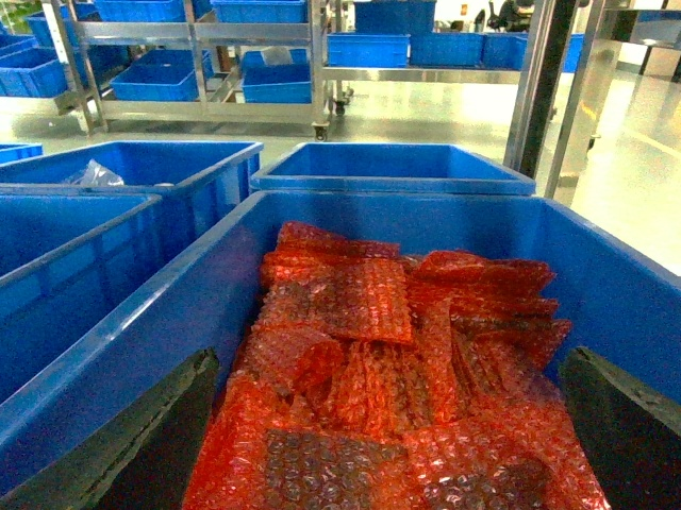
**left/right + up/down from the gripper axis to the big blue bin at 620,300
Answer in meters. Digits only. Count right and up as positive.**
[+0.200, -0.119]

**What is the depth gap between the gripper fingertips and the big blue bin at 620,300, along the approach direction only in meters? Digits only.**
0.200

